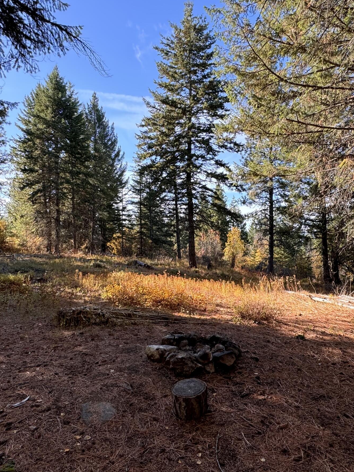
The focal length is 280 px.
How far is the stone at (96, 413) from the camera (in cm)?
271.3
